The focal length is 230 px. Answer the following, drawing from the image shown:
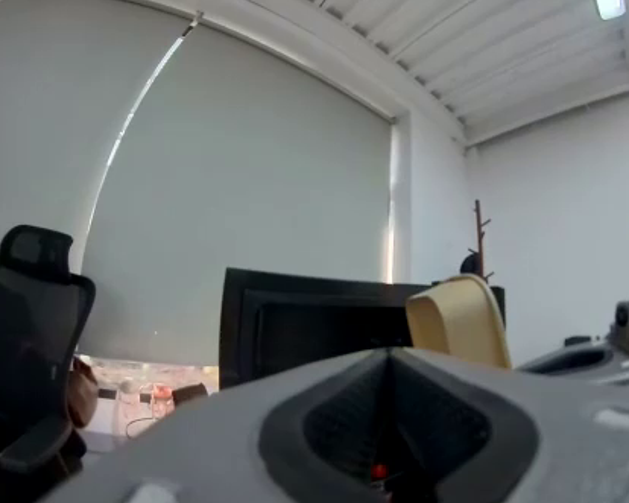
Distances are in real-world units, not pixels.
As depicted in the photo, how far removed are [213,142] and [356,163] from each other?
3.030 ft

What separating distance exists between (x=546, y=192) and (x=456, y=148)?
101.7cm

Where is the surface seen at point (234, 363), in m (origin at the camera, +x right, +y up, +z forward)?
(-0.087, -0.116, 0.233)

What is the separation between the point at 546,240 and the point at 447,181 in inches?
41.42

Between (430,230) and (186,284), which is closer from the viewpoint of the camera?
(186,284)

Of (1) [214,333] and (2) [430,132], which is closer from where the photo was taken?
(1) [214,333]

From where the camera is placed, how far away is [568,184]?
112.7cm

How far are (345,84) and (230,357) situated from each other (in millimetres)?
1879

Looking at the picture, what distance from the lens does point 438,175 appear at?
5.532 ft

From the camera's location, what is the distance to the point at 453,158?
1864 millimetres

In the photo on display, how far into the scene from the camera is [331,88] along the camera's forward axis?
4.919 ft

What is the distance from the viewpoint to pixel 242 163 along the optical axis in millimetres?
1197

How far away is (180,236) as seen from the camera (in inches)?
41.25

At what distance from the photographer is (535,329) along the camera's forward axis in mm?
1298

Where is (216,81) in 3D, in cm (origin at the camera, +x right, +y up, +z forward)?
(-61.4, 94.4, 113.6)

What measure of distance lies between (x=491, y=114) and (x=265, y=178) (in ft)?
7.552

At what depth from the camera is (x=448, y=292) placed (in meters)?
0.157

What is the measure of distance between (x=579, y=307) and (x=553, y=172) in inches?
48.61

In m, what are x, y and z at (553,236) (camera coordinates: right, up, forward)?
(1.967, 0.102, 1.246)

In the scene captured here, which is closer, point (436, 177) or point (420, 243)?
point (420, 243)

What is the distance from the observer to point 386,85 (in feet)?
4.844
